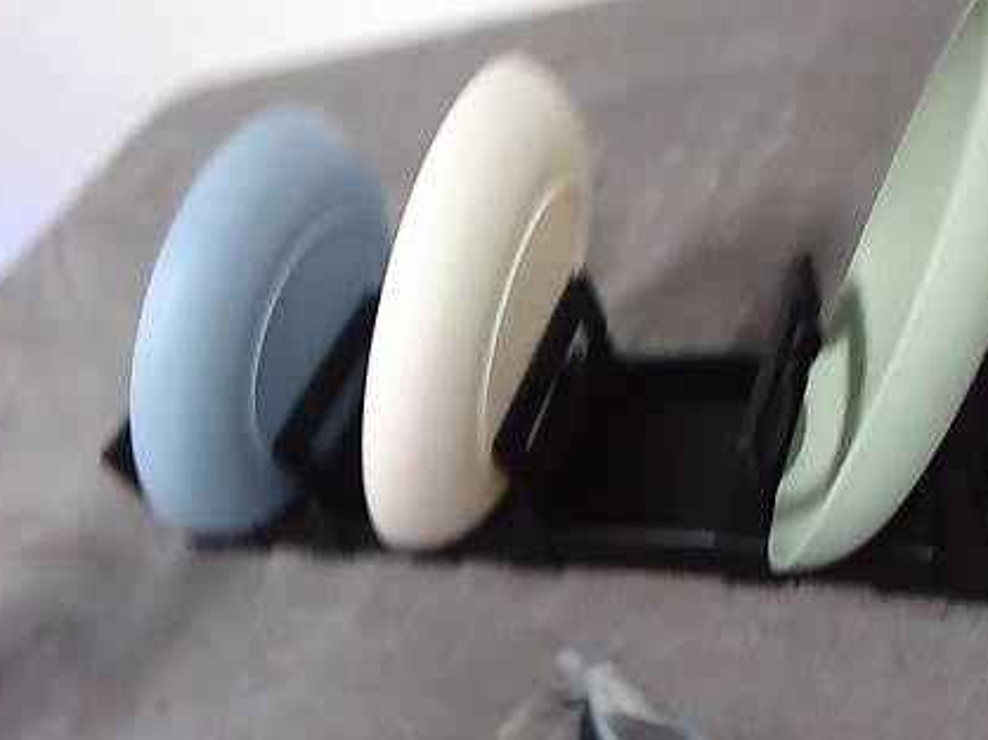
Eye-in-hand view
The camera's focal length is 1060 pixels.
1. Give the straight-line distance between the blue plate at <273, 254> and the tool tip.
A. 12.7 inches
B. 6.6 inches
A. 12.7 inches
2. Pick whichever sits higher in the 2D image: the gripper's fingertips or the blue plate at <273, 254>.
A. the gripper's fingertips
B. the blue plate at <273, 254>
B. the blue plate at <273, 254>
